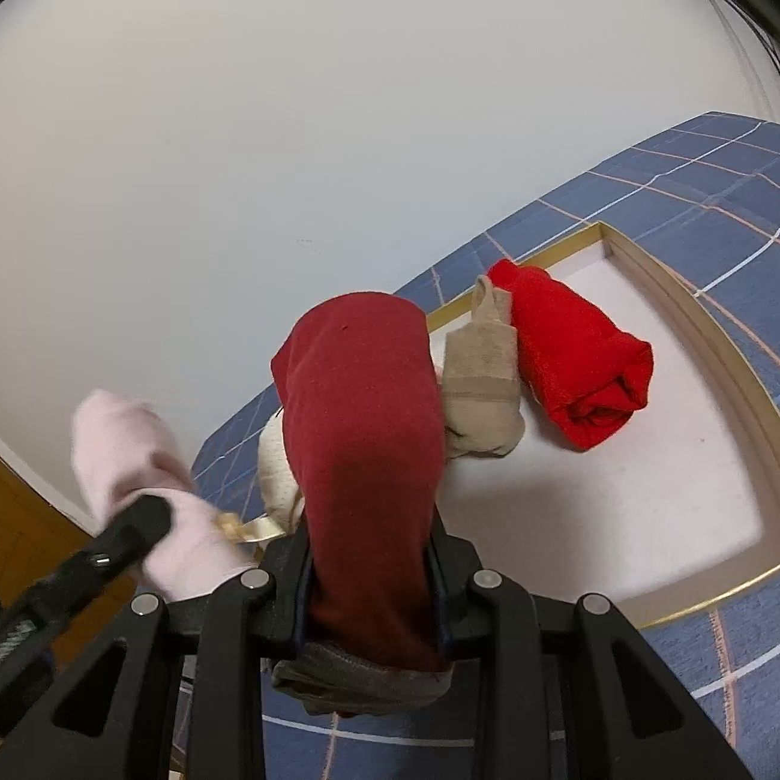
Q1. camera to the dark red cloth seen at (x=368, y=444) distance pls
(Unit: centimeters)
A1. approx. 8.7 cm

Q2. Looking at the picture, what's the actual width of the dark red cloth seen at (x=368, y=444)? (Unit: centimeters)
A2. approx. 3.6 cm

